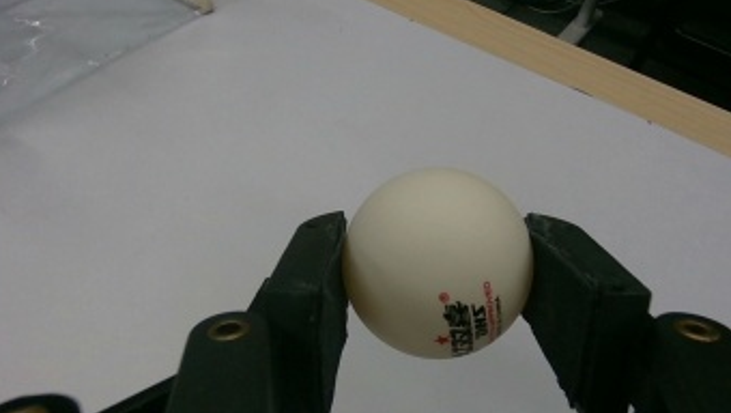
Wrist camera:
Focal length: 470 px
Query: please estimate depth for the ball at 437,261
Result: The depth is 7.7 centimeters.
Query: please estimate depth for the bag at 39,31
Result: The depth is 35.3 centimeters.
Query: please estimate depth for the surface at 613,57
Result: The depth is 143.5 centimeters.
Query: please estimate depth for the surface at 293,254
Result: The depth is 8.4 centimeters.
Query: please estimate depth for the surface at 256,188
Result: The depth is 27.2 centimeters.
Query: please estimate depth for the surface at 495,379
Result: The depth is 20.9 centimeters.
